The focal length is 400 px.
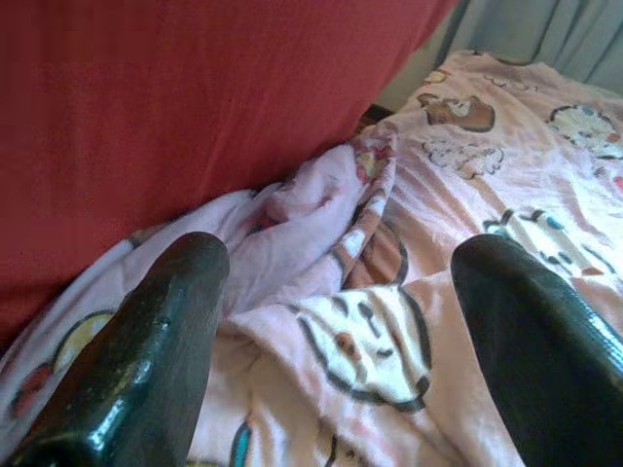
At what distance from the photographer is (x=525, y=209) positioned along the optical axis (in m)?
0.622

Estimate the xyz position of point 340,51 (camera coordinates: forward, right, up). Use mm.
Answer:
(378, 31, 179)

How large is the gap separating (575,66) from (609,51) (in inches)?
3.43

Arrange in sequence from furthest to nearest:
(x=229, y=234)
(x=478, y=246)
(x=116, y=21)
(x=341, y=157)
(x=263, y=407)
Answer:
(x=341, y=157), (x=229, y=234), (x=263, y=407), (x=116, y=21), (x=478, y=246)

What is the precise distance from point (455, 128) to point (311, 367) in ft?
2.095

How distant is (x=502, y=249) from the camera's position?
86 millimetres

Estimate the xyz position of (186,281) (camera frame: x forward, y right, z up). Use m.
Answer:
(0.076, -0.024, -0.009)

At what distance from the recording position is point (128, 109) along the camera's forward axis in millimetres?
229

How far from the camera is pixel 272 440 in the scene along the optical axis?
0.282 meters

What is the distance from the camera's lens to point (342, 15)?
330 millimetres

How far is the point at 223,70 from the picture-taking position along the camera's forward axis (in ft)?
0.889

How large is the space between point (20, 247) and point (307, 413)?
8.88 inches

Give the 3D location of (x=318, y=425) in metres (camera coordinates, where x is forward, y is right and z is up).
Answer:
(0.300, 0.008, -0.148)

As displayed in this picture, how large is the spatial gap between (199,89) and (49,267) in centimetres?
16.8

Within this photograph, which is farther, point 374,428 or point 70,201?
point 374,428

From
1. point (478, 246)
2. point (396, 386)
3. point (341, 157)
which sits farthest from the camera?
point (341, 157)

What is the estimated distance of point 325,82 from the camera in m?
0.411

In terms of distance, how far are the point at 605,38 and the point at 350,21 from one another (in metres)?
1.193

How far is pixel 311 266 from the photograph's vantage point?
391 mm

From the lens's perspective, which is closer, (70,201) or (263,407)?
(70,201)

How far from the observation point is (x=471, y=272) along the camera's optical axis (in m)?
0.091

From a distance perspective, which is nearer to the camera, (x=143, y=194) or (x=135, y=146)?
(x=135, y=146)

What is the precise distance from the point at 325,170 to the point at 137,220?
244 mm
